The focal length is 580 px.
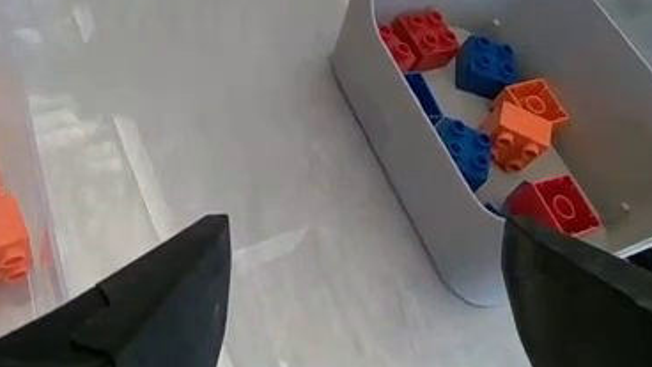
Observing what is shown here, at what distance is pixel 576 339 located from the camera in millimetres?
84

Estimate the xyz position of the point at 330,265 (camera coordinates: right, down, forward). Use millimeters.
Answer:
(2, 40, 287)

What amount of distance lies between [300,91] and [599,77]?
0.175 meters

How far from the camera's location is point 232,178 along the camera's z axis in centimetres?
29.3

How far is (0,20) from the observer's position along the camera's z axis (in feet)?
0.962

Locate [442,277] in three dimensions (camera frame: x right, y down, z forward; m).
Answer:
(0.059, 0.048, 0.300)

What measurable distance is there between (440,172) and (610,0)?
7.072 ft

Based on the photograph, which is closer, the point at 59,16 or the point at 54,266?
the point at 54,266

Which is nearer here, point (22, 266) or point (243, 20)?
point (22, 266)

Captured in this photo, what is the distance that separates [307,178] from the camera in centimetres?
30.7

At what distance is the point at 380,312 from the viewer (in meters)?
0.283

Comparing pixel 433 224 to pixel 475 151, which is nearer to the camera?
pixel 433 224

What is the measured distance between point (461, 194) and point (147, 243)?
0.475ft

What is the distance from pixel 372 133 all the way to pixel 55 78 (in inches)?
6.68

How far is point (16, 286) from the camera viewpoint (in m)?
0.235

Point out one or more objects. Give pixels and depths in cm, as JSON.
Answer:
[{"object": "white bin", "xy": [541, 96], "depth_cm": 35.8}]

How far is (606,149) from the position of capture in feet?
1.126

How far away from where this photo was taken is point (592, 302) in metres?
0.080
